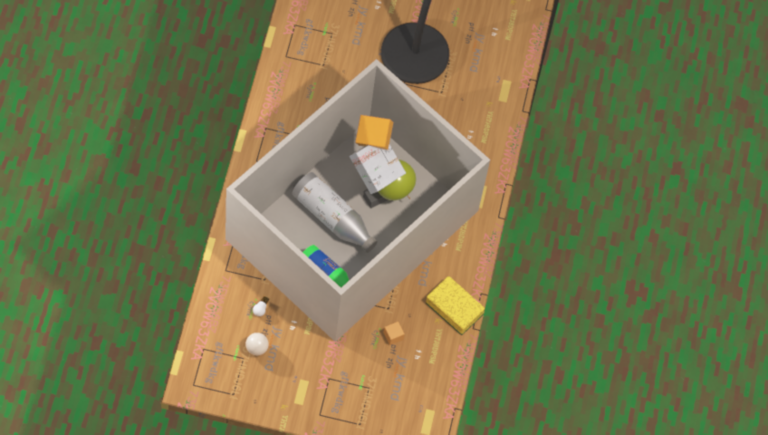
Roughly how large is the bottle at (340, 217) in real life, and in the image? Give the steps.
Real size ≈ 19.5 cm
Endpoints: (299, 180), (373, 248)
Size in pixels = sqrt((373 - 299)^2 + (248 - 180)^2) = 100 px
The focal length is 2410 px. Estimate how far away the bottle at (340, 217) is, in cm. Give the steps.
Distance from the camera = focal length * real size / size in pixels = 2410 * 19.5 / 100 = 469.9 cm
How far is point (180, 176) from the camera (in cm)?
540.5
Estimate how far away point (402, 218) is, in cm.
472.2
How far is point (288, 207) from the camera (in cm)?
471.6
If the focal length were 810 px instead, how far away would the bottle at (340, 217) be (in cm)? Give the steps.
Distance from the camera = focal length * real size / size in pixels = 810 * 19.5 / 100 = 157.9 cm
